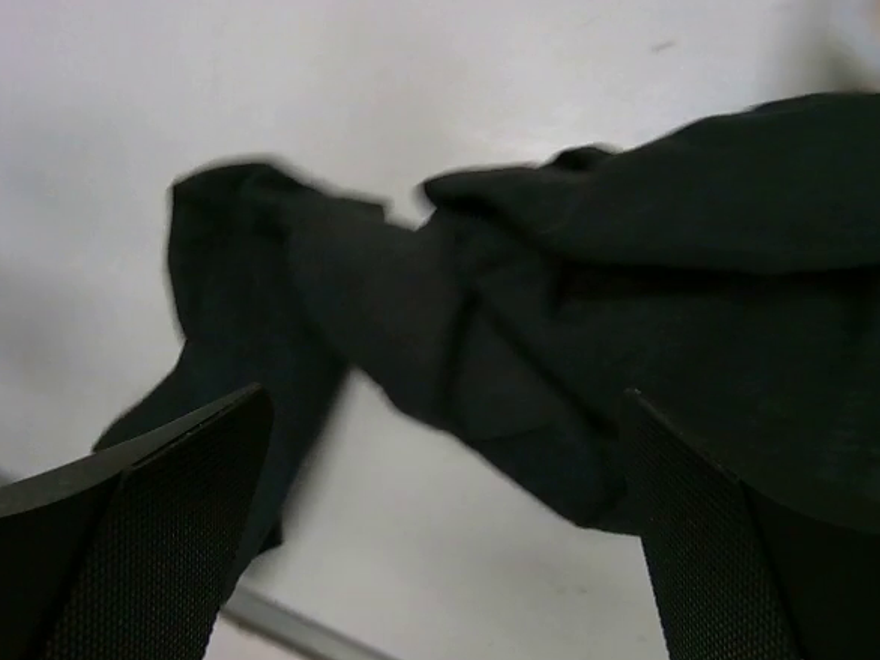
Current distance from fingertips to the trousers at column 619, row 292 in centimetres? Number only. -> 22.8
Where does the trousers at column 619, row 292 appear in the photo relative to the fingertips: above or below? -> above
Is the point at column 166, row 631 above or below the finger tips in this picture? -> below
